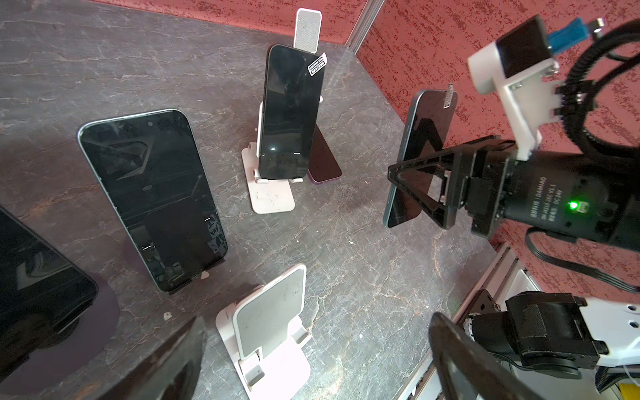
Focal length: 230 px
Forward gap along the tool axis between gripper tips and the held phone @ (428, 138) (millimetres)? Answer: Moving straight along its axis, the tool tip reaches the level of the held phone @ (428, 138) after 178 mm.
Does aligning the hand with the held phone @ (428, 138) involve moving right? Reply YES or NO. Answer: YES
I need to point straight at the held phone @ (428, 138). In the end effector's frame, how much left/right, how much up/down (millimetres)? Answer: Aligning the claw with the held phone @ (428, 138) in gripper coordinates takes 118 mm right and 33 mm up.
